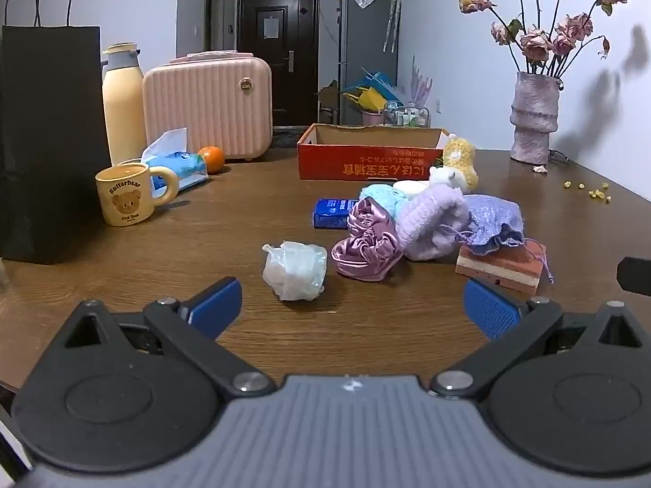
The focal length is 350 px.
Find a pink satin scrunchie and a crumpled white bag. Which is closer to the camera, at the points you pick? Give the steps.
Pink satin scrunchie: at (368, 244), depth ≈ 36.6 cm
Crumpled white bag: at (294, 269), depth ≈ 30.9 cm
Comparison: 30.9 < 36.6
Closer: crumpled white bag
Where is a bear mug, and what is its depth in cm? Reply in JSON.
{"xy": [123, 195], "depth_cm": 44.7}
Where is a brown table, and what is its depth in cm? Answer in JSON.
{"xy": [244, 219], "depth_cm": 50.9}
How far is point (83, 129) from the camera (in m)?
0.437
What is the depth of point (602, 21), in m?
0.716
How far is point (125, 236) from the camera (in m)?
0.432
